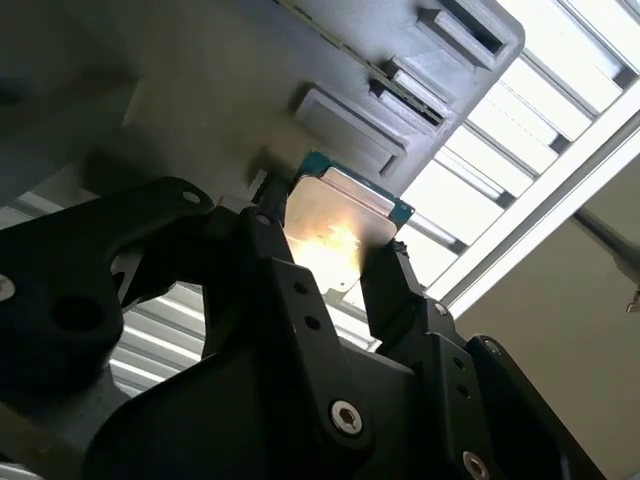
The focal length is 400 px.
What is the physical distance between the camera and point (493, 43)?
0.16 metres

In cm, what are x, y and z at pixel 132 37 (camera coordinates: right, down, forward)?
(-8.5, -9.2, 17.9)

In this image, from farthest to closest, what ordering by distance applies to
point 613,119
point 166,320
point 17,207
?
point 166,320 > point 17,207 > point 613,119

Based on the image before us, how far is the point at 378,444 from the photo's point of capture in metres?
0.07

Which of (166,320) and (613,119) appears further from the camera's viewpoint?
(166,320)

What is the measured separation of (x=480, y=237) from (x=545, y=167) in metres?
0.05

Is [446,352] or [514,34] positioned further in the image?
[514,34]

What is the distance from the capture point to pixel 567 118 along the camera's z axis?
0.21 m

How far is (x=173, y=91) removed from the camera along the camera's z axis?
0.19 meters

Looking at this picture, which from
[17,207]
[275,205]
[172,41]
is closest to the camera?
[275,205]

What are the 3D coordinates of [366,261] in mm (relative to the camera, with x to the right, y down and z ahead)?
(18, 8, 151)

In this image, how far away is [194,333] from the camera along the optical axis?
0.940 ft

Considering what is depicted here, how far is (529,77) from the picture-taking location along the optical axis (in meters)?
0.20

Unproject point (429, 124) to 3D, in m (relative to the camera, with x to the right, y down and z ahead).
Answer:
(0.050, -0.052, 0.178)

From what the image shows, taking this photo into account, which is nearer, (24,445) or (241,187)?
(24,445)

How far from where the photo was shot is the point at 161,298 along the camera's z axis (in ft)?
0.88

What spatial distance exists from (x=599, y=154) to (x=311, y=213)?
182 mm

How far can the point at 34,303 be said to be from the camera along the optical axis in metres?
0.06

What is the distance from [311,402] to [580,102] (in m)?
0.22

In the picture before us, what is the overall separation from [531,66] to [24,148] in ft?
0.71

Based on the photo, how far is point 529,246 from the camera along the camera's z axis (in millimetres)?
249

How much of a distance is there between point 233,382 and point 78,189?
0.20m

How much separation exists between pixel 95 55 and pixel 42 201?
0.314 feet
